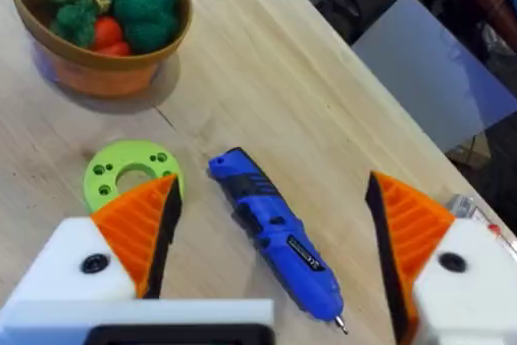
Before the grasp: does the screwdriver fit within a 7cm grip aperture? (Y/N)
Y
Check which of the bucket and the screwdriver is farther from the camera.
The screwdriver, it's more distant.
How long is the screwdriver, as best you can tell?
That's around 20.1cm.
